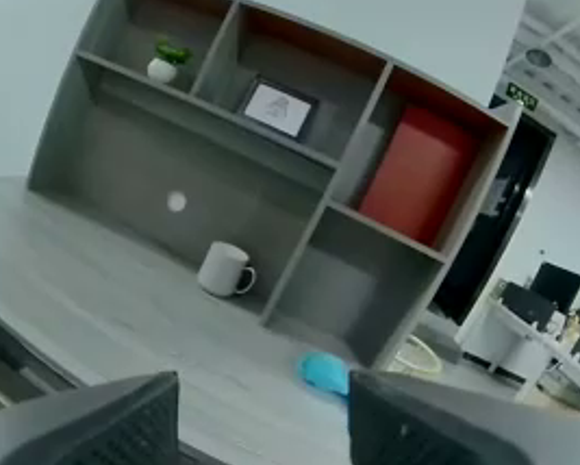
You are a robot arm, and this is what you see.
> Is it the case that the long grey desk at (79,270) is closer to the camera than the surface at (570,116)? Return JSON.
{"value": true}
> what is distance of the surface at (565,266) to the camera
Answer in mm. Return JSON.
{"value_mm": 3179}
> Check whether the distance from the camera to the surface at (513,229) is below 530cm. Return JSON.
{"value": true}
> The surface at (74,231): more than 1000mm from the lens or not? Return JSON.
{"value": false}
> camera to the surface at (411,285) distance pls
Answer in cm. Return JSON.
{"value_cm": 66.9}
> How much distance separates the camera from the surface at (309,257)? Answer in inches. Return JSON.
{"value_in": 28.8}
